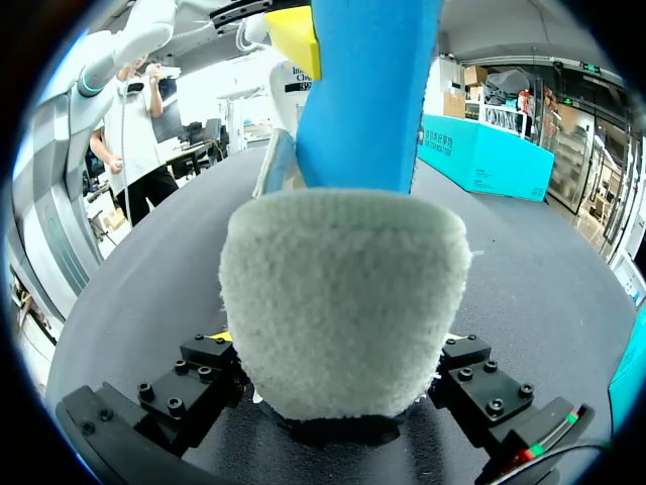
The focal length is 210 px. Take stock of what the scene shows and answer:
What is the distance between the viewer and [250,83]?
4.174 ft

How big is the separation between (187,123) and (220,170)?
14.894ft

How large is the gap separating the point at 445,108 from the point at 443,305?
2.855 meters

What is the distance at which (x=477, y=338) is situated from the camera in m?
0.070

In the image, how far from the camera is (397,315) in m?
0.046

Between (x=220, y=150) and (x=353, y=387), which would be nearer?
(x=353, y=387)

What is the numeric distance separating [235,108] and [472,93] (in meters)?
4.251

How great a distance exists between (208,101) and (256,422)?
4825mm

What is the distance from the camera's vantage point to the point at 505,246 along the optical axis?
210 millimetres

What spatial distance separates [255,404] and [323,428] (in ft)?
0.235

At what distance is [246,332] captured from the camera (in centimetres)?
5.2

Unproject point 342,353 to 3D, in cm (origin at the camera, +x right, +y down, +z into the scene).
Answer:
(0.1, 2.5, 4.7)

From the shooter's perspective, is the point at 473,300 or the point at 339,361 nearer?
the point at 339,361

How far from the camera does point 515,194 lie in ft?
1.138

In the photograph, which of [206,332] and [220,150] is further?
[220,150]

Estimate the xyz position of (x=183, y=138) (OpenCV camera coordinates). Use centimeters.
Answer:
(-340.0, -243.3, 330.6)

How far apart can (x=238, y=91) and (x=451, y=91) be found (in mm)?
4462

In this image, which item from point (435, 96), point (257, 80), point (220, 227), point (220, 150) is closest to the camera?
point (220, 227)

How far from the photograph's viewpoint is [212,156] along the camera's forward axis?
6.453 feet

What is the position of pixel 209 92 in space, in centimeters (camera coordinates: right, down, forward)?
(-250.2, -307.0, 274.0)

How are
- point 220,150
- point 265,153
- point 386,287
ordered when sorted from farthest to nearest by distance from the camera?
point 220,150 → point 265,153 → point 386,287

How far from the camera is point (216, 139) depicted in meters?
1.787

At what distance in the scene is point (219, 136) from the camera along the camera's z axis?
77.68 inches
